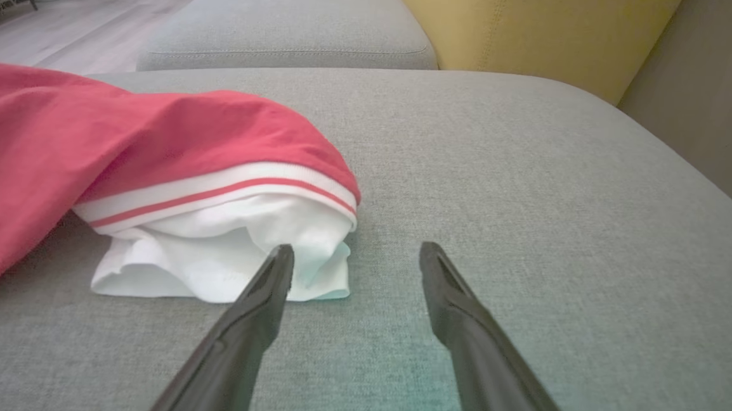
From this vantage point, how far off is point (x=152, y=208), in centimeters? Close to 14.8 cm.
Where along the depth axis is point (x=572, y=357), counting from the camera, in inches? Roughly 5.7 in.
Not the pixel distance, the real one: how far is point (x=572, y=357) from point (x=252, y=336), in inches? I get 5.9 in.
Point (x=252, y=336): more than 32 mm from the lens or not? yes
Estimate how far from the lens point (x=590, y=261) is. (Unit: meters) It's roughly 0.185 m from the lens.
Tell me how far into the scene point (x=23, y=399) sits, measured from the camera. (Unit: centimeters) Around 11.0 cm.
